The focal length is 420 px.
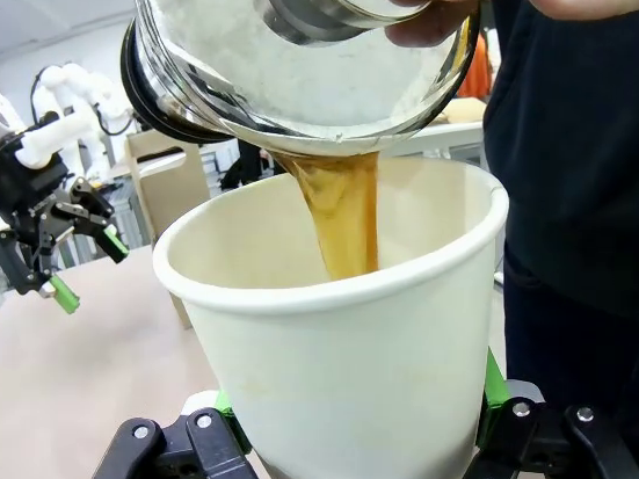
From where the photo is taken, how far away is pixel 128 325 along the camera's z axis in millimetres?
498

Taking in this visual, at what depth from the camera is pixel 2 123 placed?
0.302 m

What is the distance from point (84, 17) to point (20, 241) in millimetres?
5882

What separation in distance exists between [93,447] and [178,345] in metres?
0.160

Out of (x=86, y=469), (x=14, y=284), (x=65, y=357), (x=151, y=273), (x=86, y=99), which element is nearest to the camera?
(x=86, y=469)

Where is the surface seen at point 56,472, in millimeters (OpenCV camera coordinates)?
(-228, 198, 272)

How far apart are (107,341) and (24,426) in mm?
159

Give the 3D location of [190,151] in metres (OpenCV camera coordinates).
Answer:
(-0.159, -0.109, 0.499)

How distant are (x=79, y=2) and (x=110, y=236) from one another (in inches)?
196.56

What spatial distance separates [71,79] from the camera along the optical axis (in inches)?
66.87

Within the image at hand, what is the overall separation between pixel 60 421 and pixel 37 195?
0.721 ft

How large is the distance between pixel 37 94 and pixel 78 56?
450.0 centimetres

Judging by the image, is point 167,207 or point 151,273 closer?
point 167,207

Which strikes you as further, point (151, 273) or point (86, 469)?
point (151, 273)

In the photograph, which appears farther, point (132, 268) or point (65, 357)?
point (132, 268)

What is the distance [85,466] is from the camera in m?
0.280

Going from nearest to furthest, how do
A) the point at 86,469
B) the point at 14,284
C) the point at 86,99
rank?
the point at 86,469 < the point at 14,284 < the point at 86,99

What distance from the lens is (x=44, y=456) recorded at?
0.288 m

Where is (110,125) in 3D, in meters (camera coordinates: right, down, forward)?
(-1.100, -0.595, 1.983)

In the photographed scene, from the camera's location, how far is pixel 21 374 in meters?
0.415

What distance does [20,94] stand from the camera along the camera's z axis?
15.817 feet

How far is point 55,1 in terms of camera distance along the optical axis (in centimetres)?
333.4

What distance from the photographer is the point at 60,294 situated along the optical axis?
345mm
